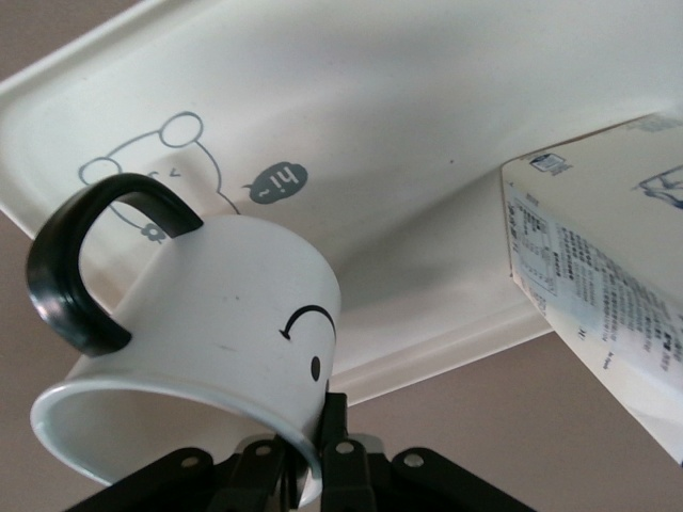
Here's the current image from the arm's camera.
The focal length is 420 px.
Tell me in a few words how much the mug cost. Can't tell from the photo.
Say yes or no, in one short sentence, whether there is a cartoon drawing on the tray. Yes, the tray has a cartoon drawing on it.
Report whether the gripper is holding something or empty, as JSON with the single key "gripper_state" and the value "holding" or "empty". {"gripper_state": "holding"}
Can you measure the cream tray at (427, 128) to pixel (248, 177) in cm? Around 8.1 centimetres.
